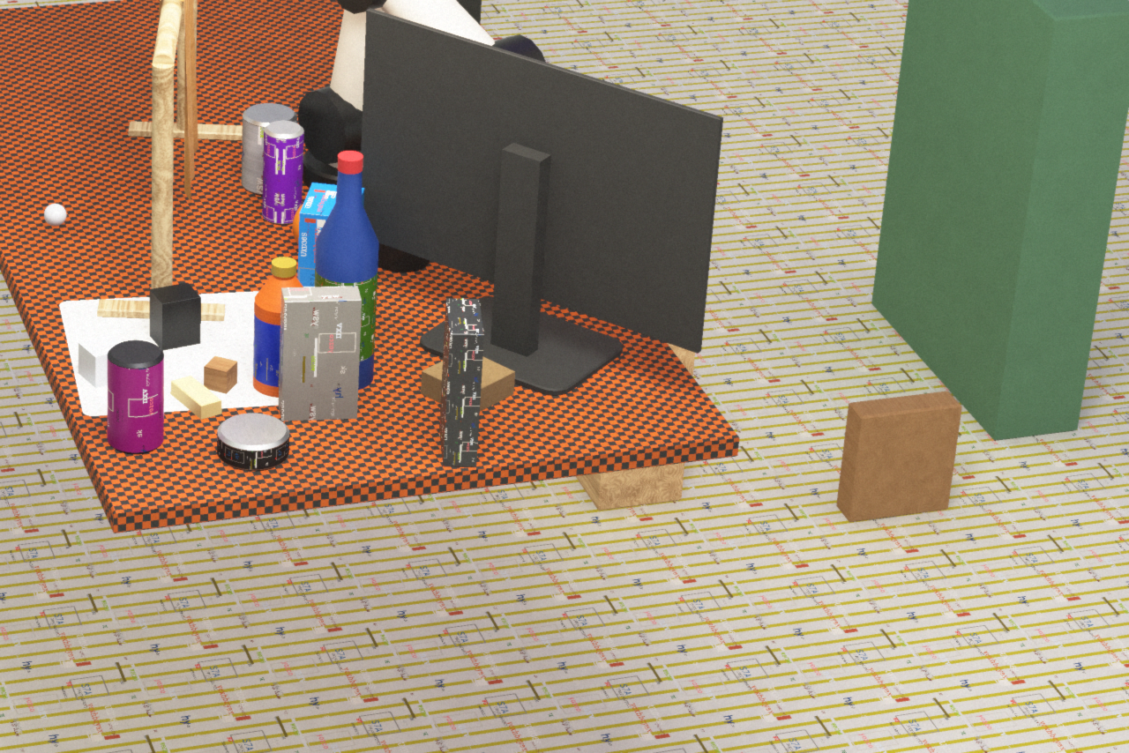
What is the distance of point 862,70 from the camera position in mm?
7143

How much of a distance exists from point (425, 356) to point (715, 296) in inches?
81.50

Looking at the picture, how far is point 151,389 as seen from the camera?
385.3 cm

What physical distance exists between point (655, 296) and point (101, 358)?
0.677 meters

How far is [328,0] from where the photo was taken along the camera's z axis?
5.143 meters

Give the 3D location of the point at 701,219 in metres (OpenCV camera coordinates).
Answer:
(0.164, -0.188, 3.951)

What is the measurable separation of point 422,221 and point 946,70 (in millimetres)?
1821

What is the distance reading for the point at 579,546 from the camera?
535.8 cm

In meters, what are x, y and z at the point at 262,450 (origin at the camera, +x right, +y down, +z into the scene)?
(-0.352, 0.086, 3.859)

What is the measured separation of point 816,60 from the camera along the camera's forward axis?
7178 mm

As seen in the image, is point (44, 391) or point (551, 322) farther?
point (44, 391)

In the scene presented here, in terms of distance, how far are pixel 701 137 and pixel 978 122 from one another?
1.853 m

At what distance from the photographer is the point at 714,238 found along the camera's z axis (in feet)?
20.929

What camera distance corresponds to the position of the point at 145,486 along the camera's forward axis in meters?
3.830

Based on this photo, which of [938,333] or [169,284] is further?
[938,333]

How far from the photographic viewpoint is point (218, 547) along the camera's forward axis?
528.5cm

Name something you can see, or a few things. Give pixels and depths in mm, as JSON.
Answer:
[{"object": "can", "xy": [253, 442], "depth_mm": 3865}, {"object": "box", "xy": [319, 353], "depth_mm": 3946}]

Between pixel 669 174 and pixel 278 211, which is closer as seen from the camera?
pixel 669 174
